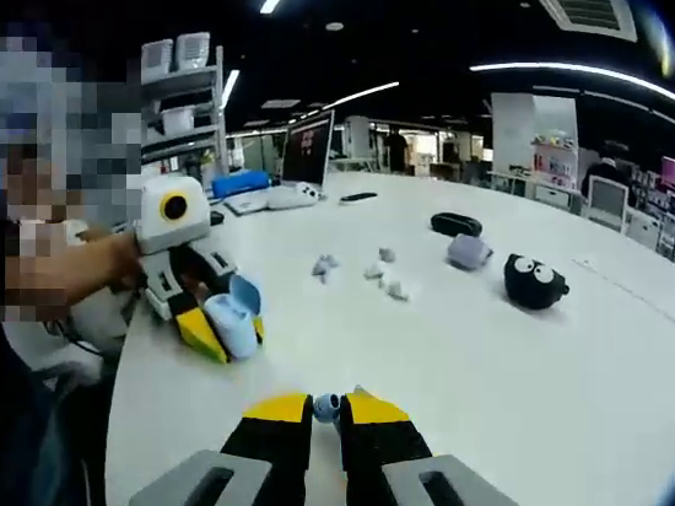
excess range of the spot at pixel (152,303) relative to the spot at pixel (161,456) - 92 millimetres.
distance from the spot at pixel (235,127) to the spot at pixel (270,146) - 1048 millimetres.
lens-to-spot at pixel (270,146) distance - 5402 millimetres.
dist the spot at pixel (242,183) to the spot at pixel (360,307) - 1059 millimetres.
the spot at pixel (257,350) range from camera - 176 millimetres.
